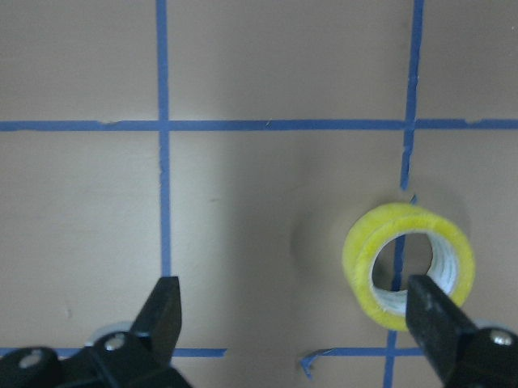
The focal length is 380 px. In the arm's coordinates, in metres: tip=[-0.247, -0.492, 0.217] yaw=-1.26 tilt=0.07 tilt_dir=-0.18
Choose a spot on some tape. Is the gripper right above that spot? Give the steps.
Tape: at (391, 221)
Spot straight below the gripper: (275, 199)
Error right in the image ~ 0.102 m
Error up in the image ~ -0.014 m
Image right, in the arm's axes = (cos(yaw), sin(yaw)) = (cos(-1.26), sin(-1.26)) = (0.306, -0.952)
Image up, in the arm's axes = (-sin(yaw), cos(yaw)) = (0.952, 0.306)
Move = error right * image right + error up * image up = 0.102 * (0.306, -0.952) + (-0.014) * (0.952, 0.306) = (0.018, -0.101) m
Target = tip + move = (-0.247, -0.492) + (0.018, -0.101) = (-0.229, -0.593) m
Distance to move = sqrt(0.018**2 + (-0.101)**2) = 0.103 m
Lined up (within 0.02 m)? 0.103 >= 0.02, so no
